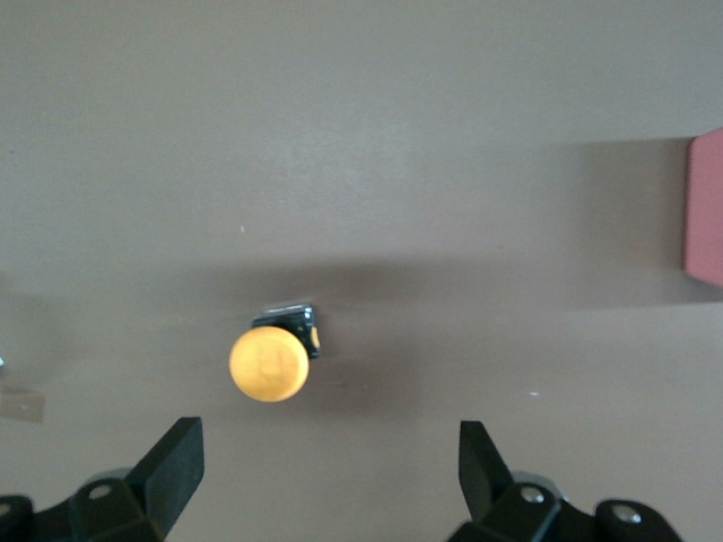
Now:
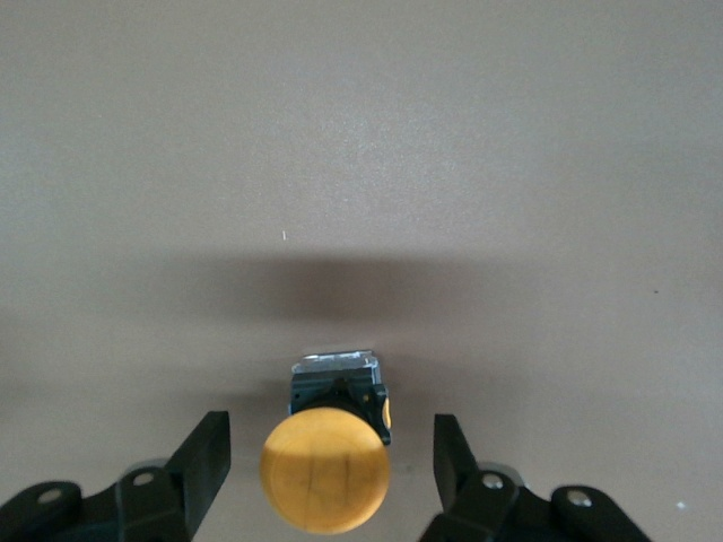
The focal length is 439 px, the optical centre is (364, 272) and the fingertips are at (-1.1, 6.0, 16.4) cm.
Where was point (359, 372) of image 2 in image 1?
[297, 313]
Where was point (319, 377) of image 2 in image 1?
[270, 319]
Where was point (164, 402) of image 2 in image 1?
[169, 351]
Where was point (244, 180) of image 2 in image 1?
[211, 193]
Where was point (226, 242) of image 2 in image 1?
[202, 236]
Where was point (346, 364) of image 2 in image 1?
[290, 311]
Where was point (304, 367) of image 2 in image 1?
[262, 316]
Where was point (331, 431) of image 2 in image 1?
[269, 338]
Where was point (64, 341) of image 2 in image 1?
[96, 315]
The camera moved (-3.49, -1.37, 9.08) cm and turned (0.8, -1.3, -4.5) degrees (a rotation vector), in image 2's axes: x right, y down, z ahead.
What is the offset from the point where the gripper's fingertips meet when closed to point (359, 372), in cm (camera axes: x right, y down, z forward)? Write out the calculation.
Match in image 1: (297, 313)
Lens distortion: small
With the camera's turn undone = (297, 313) rotated by (-0.8, 1.3, 4.5) degrees = (304, 314)
Parallax in y = 314 − 372 = -58 px
Pixels from centre = 314 − 272 = 42 px
Depth = (focal length × move down − pixels from centre × move ahead) / parallax = (439 × (-1.37) − 42 × 9.08) / (-58) = (-601.43 − 381.36) / (-58) = -982.79 / (-58) = 16.9 cm
Right of the camera = (x − centre x) × depth / focal length = (359 − 364) × 16.9 / 439 = -0.2 cm
Down from the camera = (y − centre y) × depth / focal length = (372 − 272) × 16.9 / 439 = 3.8 cm
From the fingertips = (right, down, depth) − fingertips = (-0.2, 3.8, 16.9) − (-1.1, 6.0, 16.4) = (0.9, -2.2, 0.5) cm
Is that point where the fingertips would close? no
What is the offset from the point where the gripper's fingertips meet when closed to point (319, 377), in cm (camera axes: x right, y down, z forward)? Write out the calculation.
Match in image 1: (270, 319)
Lens distortion: small
With the camera's turn undone = (270, 319) rotated by (-0.8, 1.3, 4.5) degrees = (277, 318)
Parallax in y = 318 − 377 = -59 px
Pixels from centre = 318 − 272 = 46 px
Depth = (focal length × move down − pixels from centre × move ahead) / parallax = (439 × (-1.37) − 46 × 9.08) / (-59) = (-601.43 − 417.68) / (-59) = -1019.11 / (-59) = 17.3 cm
Right of the camera = (x − centre x) × depth / focal length = (319 − 364) × 17.3 / 439 = -1.8 cm
Down from the camera = (y − centre y) × depth / focal length = (377 − 272) × 17.3 / 439 = 4.1 cm
From the fingertips = (right, down, depth) − fingertips = (-1.8, 4.1, 17.3) − (-1.1, 6.0, 16.4) = (-0.7, -1.9, 0.9) cm
Is that point where the fingertips would close? maybe
